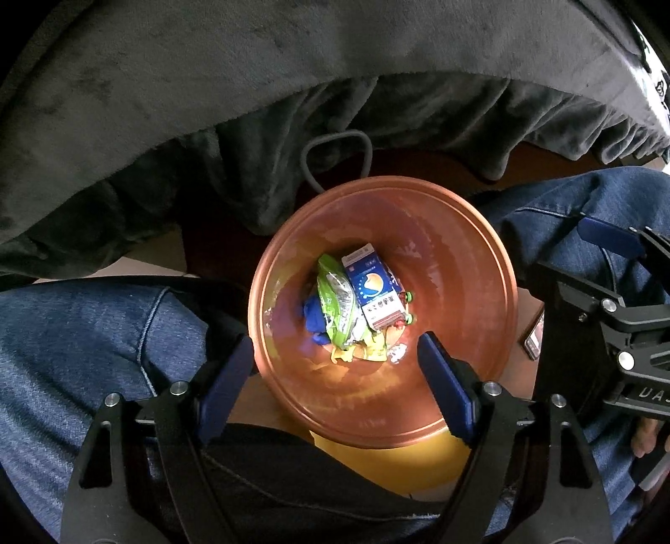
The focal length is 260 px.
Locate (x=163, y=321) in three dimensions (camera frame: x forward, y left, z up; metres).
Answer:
(0.142, 0.116, -0.033)

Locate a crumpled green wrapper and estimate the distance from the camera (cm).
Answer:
(335, 300), 34.6 cm

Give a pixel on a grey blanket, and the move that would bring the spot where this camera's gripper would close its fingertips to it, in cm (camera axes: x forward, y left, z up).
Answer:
[294,83], offset (-2.3, 2.2, 13.4)

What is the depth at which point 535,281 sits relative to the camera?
96 mm

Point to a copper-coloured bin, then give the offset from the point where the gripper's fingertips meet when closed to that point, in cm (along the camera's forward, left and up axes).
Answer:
[472,252], offset (11.0, -14.1, 5.5)

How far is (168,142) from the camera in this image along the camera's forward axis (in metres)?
0.116

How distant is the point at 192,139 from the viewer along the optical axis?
0.384ft

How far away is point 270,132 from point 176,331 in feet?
0.461

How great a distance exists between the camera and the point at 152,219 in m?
0.180

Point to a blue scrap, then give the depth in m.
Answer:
[313,318], 0.359 m

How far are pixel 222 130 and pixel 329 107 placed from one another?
7.5 centimetres

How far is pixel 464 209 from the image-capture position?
0.208 metres

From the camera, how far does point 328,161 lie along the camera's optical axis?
20.9cm

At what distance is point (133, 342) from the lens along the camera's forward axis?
12.1 cm

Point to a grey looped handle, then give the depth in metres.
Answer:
(335, 155), 0.206 metres

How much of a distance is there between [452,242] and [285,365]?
21.2cm

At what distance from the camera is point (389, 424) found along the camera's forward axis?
0.209m

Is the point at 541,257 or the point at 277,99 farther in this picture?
the point at 541,257

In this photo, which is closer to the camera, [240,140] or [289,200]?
[240,140]

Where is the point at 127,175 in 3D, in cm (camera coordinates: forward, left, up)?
(12.1, 14.1, 6.5)

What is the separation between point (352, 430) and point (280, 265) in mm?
157

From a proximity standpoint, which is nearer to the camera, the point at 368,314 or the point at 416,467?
the point at 416,467
